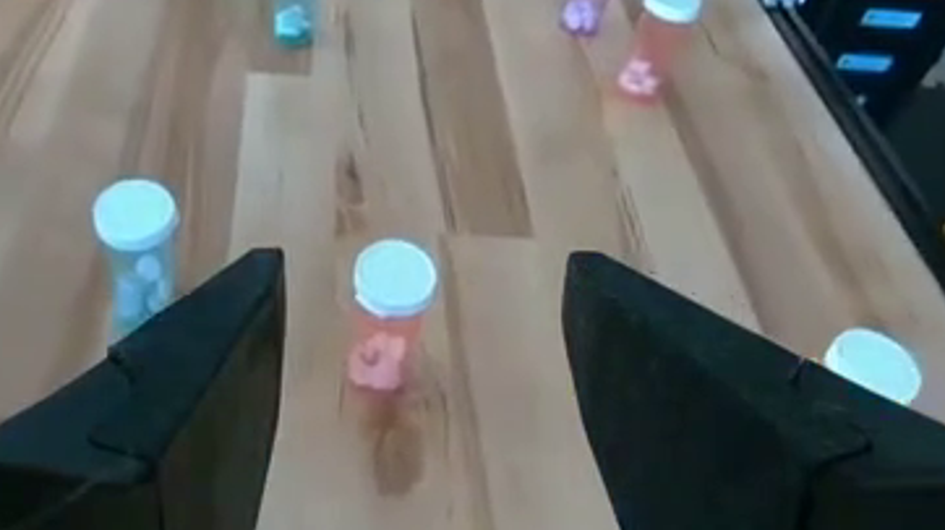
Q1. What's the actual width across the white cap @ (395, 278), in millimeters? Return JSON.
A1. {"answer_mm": 26}

